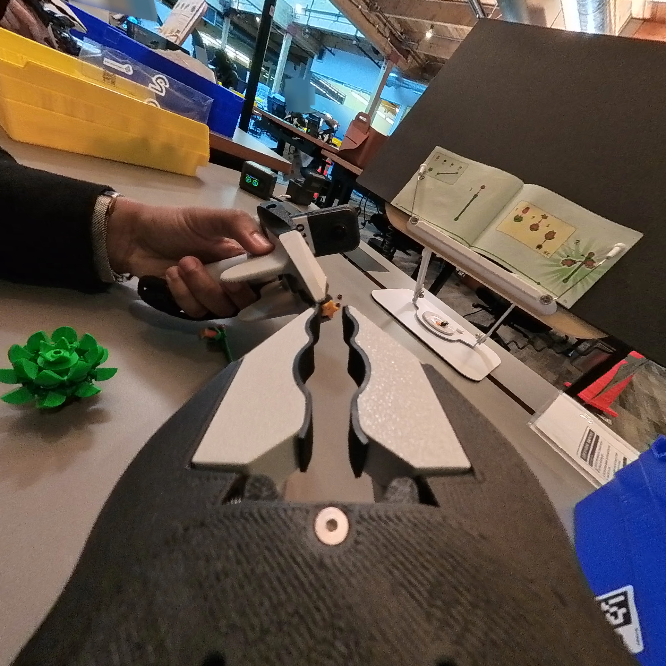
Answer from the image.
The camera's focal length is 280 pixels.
> Point (631, 23) or the stand @ (479, 265): which one is nearer the camera?
the stand @ (479, 265)
> Of the green leafy lego plant @ (54, 366) and point (488, 10), which one is farther from the camera?
point (488, 10)
> From where the camera sits, does point (627, 216) lie nearer than point (195, 201)? (Y/N)
Y
> If I'm looking through this camera, how far away is point (47, 125)?
around 15.7 inches
